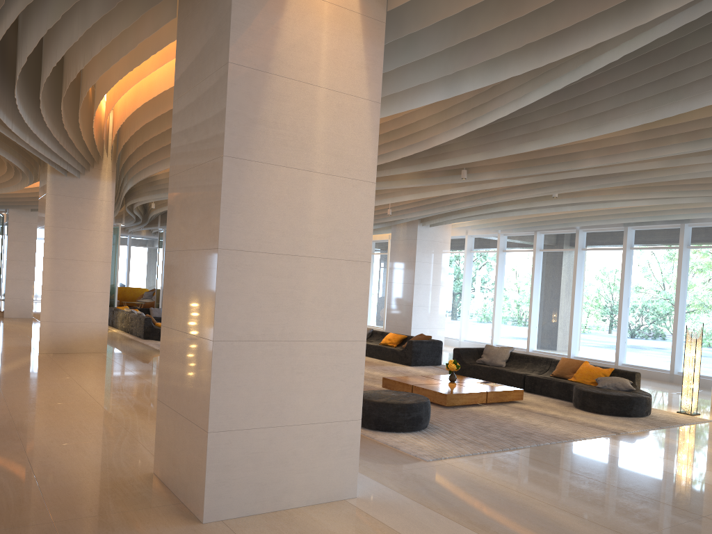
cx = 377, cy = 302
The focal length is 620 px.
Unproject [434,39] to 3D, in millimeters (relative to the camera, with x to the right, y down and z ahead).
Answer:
(481, -2195, 5153)

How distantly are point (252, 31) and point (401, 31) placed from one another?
1.41m

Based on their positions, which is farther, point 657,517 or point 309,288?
point 657,517

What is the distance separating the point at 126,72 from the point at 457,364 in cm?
628

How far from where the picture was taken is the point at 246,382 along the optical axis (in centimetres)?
433

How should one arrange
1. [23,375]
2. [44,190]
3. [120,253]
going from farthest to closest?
1. [120,253]
2. [44,190]
3. [23,375]

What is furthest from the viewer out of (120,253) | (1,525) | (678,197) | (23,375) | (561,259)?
(120,253)

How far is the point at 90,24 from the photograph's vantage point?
5043 mm

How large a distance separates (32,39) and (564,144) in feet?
20.6

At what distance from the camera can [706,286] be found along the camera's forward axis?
13.2 metres

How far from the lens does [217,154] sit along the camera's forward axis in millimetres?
4228

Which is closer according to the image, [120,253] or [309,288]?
[309,288]

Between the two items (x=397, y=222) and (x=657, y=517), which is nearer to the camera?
(x=657, y=517)

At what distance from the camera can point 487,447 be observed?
22.1ft

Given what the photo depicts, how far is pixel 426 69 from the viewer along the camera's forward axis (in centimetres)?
564

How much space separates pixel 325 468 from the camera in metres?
4.73

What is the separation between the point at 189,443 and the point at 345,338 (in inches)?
54.4

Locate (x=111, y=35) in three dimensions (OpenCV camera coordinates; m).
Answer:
(-2.39, -2.39, 5.53)

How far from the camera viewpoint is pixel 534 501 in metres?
5.08

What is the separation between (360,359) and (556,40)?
9.48 ft

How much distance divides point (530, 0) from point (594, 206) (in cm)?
843

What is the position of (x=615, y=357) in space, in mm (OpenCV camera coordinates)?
(5696, 1301, 14736)

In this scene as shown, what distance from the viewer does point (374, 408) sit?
716cm
